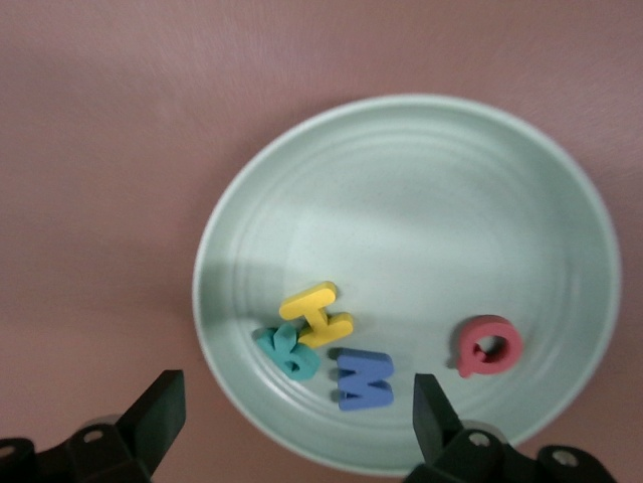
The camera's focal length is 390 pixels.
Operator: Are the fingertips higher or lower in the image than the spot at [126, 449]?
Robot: higher
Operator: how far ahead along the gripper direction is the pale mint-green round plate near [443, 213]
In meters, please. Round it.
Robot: 0.04m
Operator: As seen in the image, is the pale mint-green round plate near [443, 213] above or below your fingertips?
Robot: above
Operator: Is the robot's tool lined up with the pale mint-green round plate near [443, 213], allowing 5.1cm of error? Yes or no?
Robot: no
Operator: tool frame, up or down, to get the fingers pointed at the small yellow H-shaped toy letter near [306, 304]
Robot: up
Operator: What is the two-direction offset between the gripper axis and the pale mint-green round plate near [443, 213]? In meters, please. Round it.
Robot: right by 0.07m; up by 0.08m
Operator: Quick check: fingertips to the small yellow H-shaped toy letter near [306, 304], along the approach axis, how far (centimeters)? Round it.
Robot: 4cm
